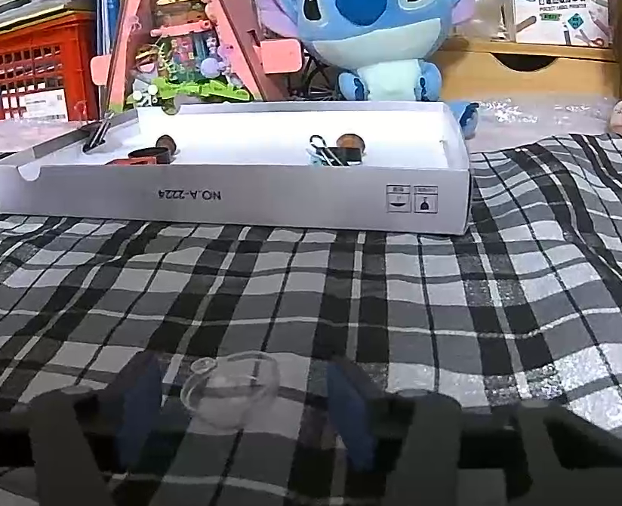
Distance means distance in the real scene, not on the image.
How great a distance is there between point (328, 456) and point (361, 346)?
5.4 centimetres

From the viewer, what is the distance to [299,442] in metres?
0.16

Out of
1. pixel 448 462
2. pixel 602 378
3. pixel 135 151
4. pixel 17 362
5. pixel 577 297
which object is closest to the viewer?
pixel 448 462

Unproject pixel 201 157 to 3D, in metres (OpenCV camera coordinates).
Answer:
(-0.087, -0.076, 0.438)

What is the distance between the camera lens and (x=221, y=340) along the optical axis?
0.680 feet

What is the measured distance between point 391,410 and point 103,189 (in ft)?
0.88

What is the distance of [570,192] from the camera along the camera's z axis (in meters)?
0.32

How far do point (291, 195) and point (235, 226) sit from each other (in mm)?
35

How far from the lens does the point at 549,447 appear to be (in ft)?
0.24

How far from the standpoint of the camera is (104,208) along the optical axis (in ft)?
1.06

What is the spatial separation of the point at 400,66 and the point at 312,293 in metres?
0.33

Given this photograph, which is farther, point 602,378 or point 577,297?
point 577,297

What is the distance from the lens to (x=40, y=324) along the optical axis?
217mm

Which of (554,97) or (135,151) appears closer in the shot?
(135,151)

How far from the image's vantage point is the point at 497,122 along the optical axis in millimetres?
538

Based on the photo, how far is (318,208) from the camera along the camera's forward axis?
297mm

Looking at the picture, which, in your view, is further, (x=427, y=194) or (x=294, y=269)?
(x=427, y=194)

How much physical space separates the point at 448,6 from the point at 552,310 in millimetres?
367

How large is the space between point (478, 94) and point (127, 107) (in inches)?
14.72

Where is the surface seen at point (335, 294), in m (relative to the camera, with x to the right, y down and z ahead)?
(0.010, 0.017, 0.234)

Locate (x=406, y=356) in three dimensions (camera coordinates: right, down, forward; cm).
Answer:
(3.4, 3.7, 19.7)

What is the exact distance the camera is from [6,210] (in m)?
0.34

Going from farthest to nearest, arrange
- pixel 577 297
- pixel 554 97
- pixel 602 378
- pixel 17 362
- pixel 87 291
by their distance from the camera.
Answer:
pixel 554 97 → pixel 87 291 → pixel 577 297 → pixel 17 362 → pixel 602 378
